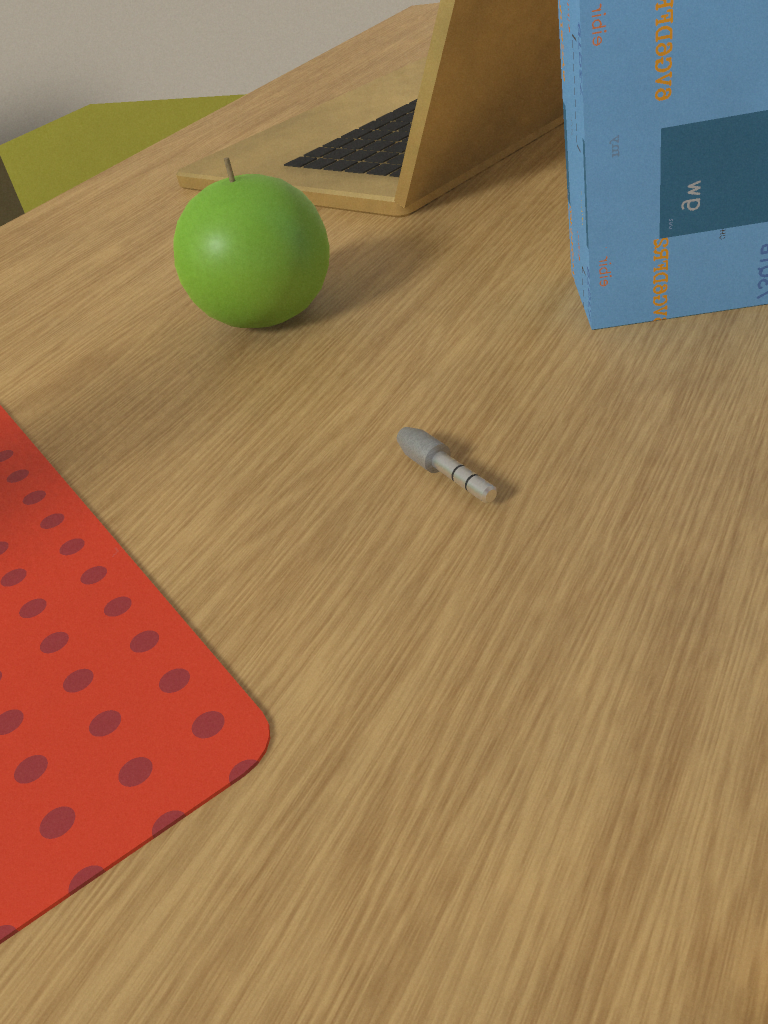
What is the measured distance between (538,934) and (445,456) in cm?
16.2

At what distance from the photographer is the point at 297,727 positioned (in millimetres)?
234

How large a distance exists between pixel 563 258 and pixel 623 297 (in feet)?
0.264

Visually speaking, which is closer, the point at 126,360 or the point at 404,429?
the point at 404,429

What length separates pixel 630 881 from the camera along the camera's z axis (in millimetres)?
186

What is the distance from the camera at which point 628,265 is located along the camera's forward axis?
354 mm

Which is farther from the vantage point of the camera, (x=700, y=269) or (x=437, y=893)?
(x=700, y=269)

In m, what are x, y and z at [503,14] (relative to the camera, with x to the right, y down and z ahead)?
(0.061, -0.254, 0.454)

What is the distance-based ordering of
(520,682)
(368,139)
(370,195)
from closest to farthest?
(520,682), (370,195), (368,139)

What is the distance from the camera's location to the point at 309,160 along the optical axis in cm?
59.5

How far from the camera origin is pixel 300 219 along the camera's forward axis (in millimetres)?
395

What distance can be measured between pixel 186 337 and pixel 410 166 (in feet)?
0.524

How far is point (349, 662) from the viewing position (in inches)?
9.78

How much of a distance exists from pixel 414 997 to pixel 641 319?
27.9 cm

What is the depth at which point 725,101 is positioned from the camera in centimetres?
31.6

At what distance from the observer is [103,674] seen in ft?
0.853

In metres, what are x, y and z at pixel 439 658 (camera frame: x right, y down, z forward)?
(0.015, 0.040, 0.244)
